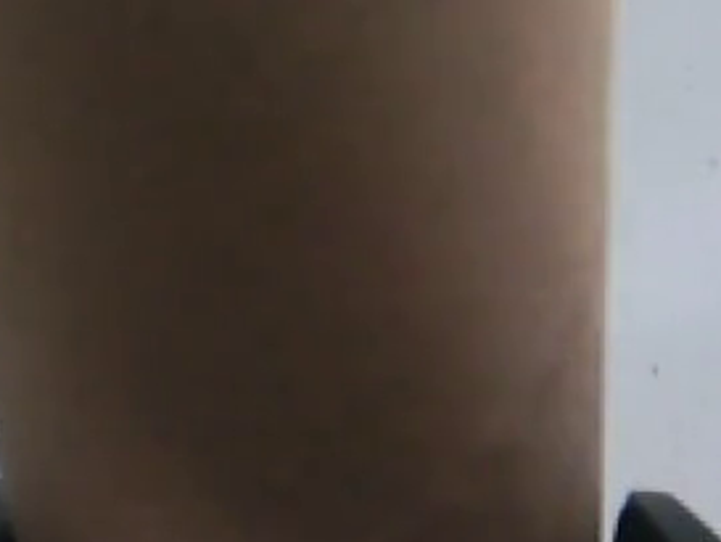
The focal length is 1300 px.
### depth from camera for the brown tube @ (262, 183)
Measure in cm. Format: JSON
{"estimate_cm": 7}

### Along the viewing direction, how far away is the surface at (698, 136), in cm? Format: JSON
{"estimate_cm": 43}

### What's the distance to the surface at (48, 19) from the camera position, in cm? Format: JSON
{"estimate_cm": 7}

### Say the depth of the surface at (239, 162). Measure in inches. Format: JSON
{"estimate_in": 3}

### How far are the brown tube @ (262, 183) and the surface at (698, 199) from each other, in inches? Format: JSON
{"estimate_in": 15}

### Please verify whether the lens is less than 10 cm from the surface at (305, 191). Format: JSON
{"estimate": true}

